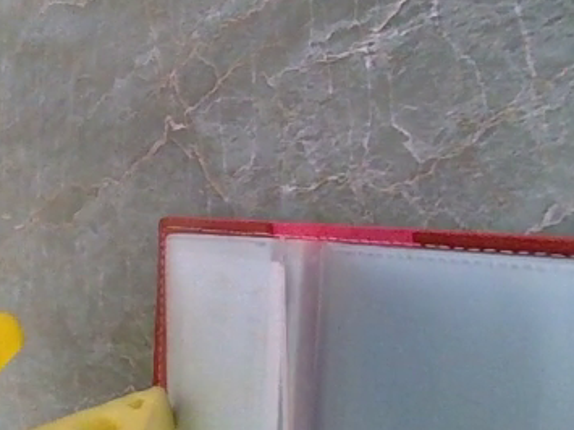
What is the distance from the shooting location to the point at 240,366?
15.9cm

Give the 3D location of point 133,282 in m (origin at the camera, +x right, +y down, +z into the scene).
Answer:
(-0.054, 0.024, 0.220)

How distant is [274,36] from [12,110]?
218 mm

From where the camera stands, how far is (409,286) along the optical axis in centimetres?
12.3

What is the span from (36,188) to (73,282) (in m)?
0.07

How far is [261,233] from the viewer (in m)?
0.17

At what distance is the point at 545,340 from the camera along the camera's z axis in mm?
100

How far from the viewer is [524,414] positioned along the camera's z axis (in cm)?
10.1

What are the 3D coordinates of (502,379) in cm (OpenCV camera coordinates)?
(3.6, 2.8, 10.5)

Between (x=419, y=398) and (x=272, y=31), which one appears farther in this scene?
(x=272, y=31)

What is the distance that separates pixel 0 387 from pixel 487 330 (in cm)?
29.1

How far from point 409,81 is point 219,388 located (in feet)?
0.30

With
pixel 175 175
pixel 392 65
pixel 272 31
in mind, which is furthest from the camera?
pixel 175 175

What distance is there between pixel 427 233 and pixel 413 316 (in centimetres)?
1.7

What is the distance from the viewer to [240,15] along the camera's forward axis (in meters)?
0.18

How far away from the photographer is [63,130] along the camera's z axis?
280 millimetres

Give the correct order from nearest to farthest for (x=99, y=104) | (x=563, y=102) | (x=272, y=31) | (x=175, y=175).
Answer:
(x=563, y=102), (x=272, y=31), (x=175, y=175), (x=99, y=104)

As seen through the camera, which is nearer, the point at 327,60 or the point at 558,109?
the point at 558,109

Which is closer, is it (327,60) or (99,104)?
(327,60)

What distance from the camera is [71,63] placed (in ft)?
0.91

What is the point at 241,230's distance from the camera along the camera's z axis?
174 mm

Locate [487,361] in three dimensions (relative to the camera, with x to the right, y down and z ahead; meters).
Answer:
(0.035, 0.025, 0.107)

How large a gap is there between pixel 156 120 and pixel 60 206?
85mm
